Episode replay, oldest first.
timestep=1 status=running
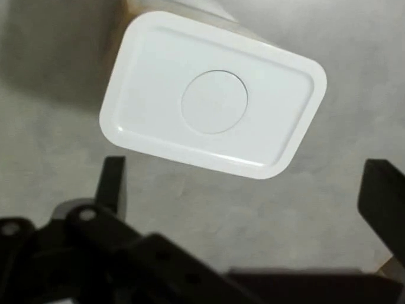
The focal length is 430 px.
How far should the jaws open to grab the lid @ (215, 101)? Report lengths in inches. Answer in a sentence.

I'd put it at 4.2 inches.

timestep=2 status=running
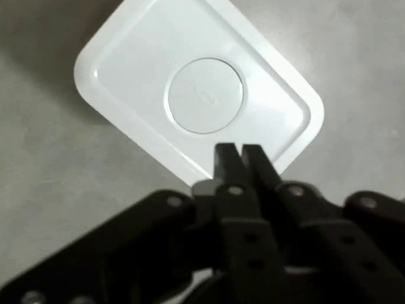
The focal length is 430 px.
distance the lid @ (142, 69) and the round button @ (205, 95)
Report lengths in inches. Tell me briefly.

About 1.7 inches apart.

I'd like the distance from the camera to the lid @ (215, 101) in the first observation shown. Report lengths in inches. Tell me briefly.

12.6 inches.

